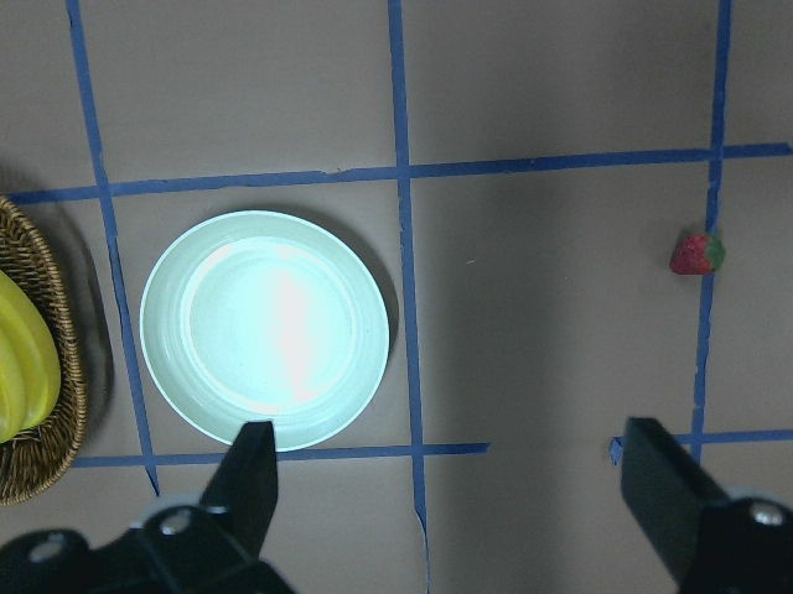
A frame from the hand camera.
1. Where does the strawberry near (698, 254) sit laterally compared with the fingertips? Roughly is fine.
20 centimeters right
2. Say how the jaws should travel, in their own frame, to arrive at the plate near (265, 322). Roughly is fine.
13 centimeters left, 5 centimeters down, 31 centimeters forward
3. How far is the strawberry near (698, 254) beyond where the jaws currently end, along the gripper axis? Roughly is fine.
approximately 28 centimeters
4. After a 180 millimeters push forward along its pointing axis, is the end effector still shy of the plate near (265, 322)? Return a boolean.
true
